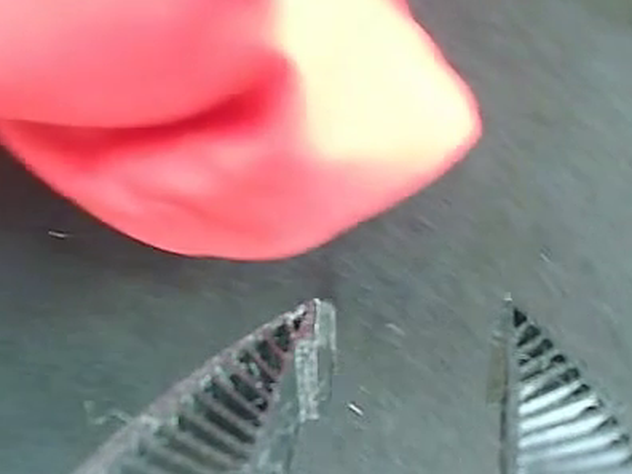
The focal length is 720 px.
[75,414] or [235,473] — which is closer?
[235,473]

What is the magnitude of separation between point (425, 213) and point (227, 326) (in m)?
0.06

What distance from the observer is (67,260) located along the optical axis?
17.8cm

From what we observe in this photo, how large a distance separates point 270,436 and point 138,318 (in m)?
0.09

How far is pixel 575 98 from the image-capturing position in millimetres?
184

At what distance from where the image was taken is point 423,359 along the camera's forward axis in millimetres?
189

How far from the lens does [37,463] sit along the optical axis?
18.4 centimetres

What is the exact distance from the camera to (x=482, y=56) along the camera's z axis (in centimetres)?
18.0

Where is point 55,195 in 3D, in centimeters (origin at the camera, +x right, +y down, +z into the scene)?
(-6.1, -1.0, 17.5)

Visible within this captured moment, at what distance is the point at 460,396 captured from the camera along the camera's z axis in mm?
191

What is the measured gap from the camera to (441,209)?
184mm

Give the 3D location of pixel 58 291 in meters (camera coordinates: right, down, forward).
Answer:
(-0.061, 0.013, 0.179)

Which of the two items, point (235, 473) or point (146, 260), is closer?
point (235, 473)

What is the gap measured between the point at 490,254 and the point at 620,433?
0.311ft

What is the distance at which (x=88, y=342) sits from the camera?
0.18m

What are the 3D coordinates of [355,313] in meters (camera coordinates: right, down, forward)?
(0.010, 0.020, 0.186)

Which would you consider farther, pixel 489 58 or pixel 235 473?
pixel 489 58

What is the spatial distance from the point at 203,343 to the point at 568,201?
0.10 metres

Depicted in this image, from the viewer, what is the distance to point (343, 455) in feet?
0.62

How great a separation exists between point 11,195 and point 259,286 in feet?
0.20

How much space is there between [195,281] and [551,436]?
0.349 ft
